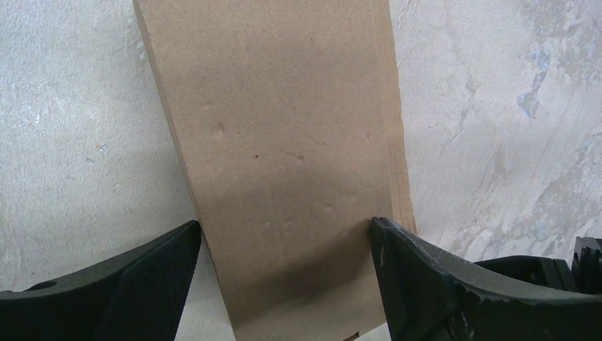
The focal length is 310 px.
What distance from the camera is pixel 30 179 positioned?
133 millimetres

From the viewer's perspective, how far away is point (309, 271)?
14.3cm

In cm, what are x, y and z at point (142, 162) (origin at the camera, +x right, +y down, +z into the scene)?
(-8.1, -0.5, 15.0)

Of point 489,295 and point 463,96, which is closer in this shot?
point 489,295

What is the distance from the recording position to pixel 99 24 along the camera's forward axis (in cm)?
13.3

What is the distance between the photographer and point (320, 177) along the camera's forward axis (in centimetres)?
13.6

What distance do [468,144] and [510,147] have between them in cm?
5.5

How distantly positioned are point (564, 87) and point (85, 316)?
0.379 metres

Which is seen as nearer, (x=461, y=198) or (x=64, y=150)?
(x=64, y=150)

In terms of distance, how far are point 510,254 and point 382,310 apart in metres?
0.208

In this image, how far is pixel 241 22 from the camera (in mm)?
112

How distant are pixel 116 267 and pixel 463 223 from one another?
25.8 centimetres

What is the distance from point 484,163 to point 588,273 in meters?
0.131

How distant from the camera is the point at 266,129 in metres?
0.123

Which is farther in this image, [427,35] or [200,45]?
[427,35]

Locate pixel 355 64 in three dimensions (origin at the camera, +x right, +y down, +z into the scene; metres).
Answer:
(0.022, -0.048, 0.133)

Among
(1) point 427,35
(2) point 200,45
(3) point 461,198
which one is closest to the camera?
(2) point 200,45

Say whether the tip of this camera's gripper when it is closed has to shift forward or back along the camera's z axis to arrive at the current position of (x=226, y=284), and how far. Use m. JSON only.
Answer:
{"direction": "back", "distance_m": 0.019}

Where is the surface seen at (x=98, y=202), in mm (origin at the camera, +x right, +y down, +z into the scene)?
(-100, 14, 146)

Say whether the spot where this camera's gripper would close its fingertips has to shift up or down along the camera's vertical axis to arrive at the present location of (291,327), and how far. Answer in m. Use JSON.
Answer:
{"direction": "down", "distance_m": 0.049}

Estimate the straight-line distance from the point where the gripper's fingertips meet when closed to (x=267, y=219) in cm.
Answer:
2.0

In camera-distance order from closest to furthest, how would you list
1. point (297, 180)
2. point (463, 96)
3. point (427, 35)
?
1. point (297, 180)
2. point (427, 35)
3. point (463, 96)

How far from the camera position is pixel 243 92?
0.386 ft

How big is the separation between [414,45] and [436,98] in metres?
0.042

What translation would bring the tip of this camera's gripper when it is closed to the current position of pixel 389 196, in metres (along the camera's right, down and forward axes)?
(0.050, -0.013, 0.005)

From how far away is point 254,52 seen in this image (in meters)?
0.116

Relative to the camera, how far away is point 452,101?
0.749 feet
